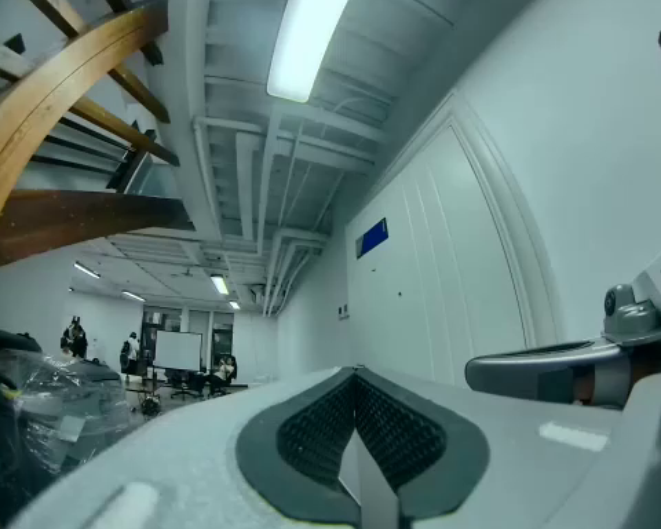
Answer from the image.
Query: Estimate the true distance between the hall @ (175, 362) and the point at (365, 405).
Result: 530 cm
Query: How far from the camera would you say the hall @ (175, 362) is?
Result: 367 cm
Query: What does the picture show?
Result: A wide-angle view of an indoor workspace with a white door, exposed ceiling pipes, curved wooden beams, and a whiteboard in the background, seen past a gripper.
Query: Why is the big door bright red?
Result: It isn't red; it's white.
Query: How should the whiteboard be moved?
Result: Hold it by its frame and move it slowly so it doesn't tip.
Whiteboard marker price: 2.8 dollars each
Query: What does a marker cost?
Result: A marker costs 2.8 dollars.
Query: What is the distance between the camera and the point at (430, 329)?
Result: 65 cm
